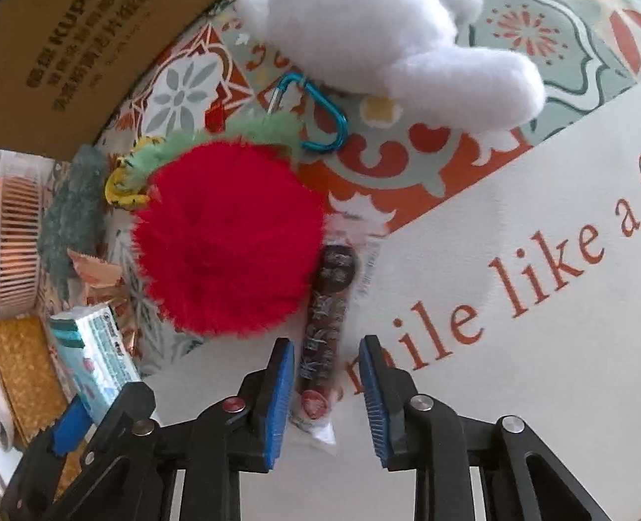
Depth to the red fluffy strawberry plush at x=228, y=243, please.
About 91 millimeters.
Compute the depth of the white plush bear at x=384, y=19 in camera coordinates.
About 74 millimeters.
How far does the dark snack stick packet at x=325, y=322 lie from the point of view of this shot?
About 115 millimeters.
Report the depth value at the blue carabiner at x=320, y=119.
About 131 millimeters.
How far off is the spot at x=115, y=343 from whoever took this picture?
About 114 millimeters.
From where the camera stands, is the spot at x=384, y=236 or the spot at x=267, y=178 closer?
The spot at x=267, y=178.
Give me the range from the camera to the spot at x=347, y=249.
About 117 millimeters.
